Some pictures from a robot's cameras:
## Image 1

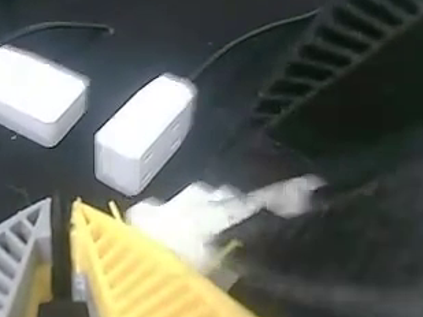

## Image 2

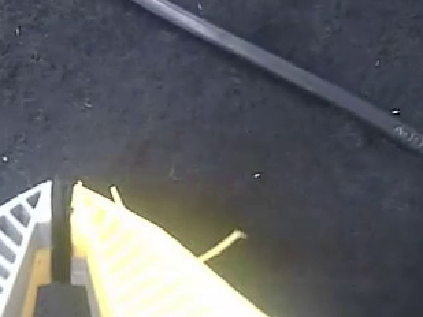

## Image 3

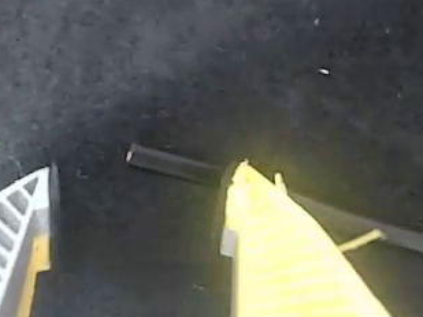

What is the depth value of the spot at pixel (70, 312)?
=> 12.1 centimetres
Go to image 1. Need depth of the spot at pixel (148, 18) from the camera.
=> 33.2 centimetres
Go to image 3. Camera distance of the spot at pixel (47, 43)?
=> 10.3 centimetres
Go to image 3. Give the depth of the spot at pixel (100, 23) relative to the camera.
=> 10.3 centimetres
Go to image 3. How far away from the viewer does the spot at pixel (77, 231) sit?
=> 11.6 centimetres
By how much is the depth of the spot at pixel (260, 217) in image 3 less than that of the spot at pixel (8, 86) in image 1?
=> 15.5 centimetres
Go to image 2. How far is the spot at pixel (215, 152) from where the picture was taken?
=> 13.4 centimetres
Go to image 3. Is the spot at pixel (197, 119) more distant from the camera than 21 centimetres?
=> No
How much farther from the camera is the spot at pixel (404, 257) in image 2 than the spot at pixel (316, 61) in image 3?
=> 2.4 centimetres
